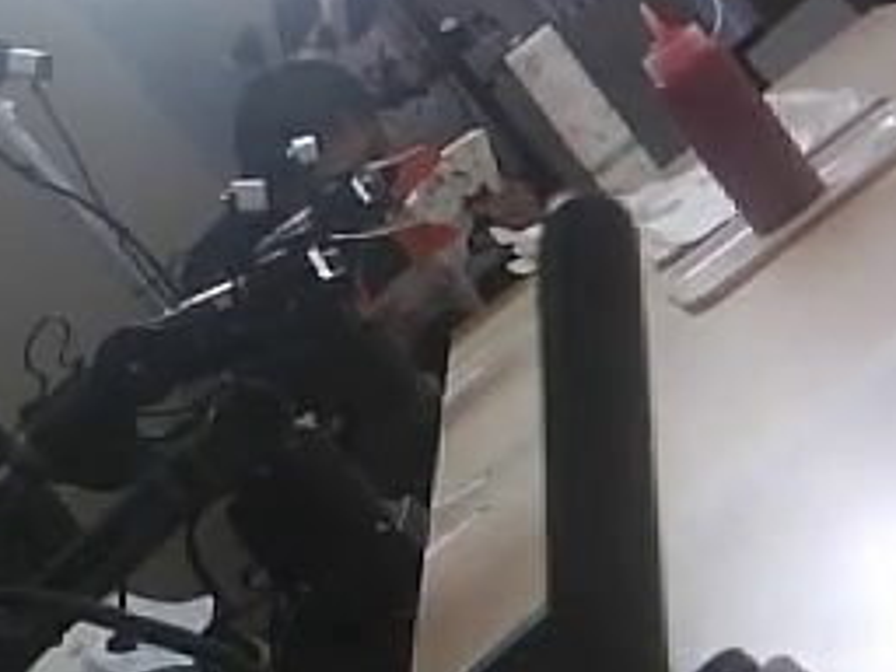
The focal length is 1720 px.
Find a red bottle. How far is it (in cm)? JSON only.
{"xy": [705, 85], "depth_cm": 140.2}
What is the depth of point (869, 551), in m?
0.693
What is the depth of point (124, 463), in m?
1.271
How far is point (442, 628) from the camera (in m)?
1.138
